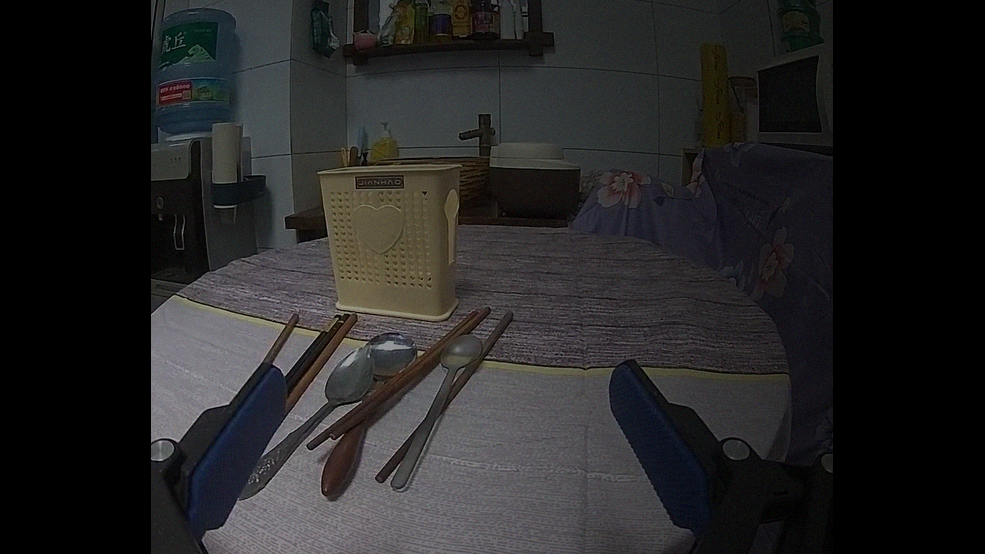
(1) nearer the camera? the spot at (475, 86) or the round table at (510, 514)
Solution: the round table at (510, 514)
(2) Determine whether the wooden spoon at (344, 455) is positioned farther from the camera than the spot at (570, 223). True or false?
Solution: false
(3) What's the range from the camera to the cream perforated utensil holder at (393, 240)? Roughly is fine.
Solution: about 388 mm
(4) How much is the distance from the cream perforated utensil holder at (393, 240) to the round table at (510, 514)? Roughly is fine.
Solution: about 283 mm
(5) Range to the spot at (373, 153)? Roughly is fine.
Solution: about 1356 mm
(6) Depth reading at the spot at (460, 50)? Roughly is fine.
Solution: about 1292 mm
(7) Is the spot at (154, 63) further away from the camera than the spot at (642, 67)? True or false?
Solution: false
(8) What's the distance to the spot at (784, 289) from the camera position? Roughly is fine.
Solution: about 649 mm
